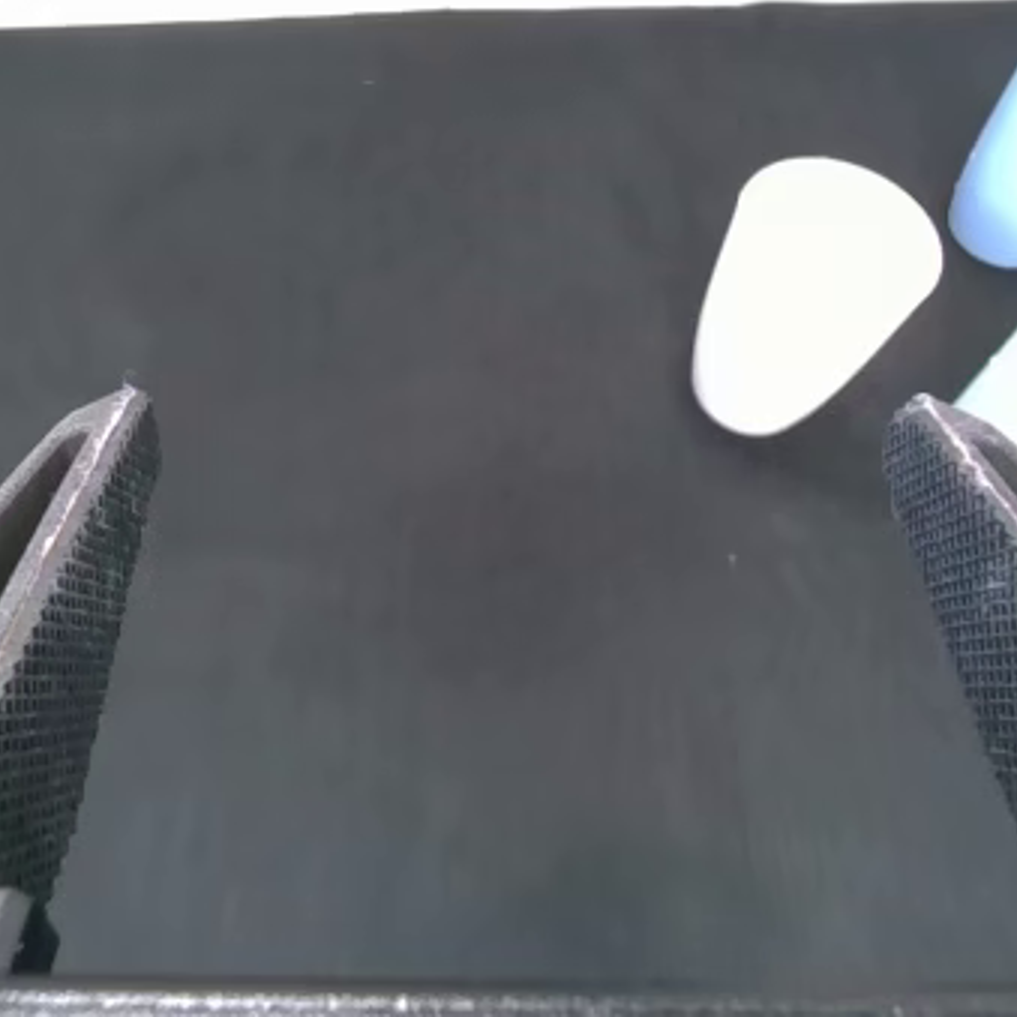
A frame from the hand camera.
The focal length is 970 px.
Estimate the beige cup at pixel (808, 292)'s real width, not how big it looks in the image. (in inches) Return JSON.

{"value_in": 3}

